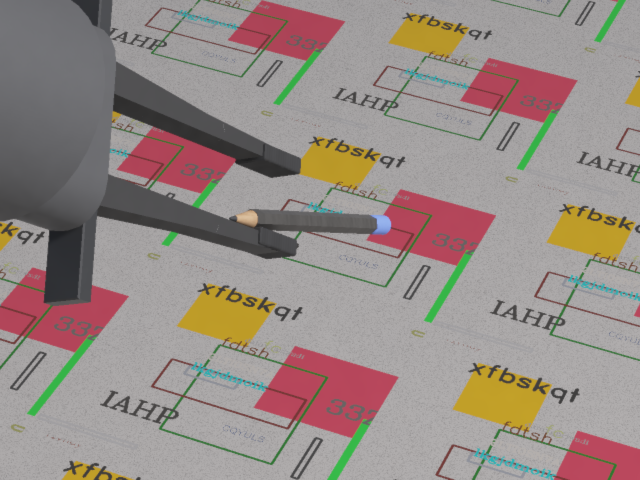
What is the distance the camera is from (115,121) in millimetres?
2419

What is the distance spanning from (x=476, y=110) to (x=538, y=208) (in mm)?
184

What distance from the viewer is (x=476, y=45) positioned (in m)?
2.569

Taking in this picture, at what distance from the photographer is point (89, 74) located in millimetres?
649

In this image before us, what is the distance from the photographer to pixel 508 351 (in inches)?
84.31

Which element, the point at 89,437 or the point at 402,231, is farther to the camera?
the point at 402,231

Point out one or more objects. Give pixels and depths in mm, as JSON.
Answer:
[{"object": "pencil", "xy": [314, 221], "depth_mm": 791}]

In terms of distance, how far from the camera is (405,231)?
2285 millimetres

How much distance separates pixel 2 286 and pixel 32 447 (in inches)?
9.15

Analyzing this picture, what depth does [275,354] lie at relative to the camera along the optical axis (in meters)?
2.124

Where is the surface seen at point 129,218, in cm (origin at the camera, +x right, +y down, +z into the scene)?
(-6.0, -0.7, 71.5)

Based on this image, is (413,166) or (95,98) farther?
(413,166)

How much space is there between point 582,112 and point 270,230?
5.701 ft

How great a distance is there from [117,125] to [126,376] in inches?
16.08

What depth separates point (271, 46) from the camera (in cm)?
255.0

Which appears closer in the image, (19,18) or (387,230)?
(19,18)

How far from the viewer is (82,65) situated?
2.123 feet

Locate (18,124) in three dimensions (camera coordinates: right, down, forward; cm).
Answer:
(-8.4, -3.2, 62.9)
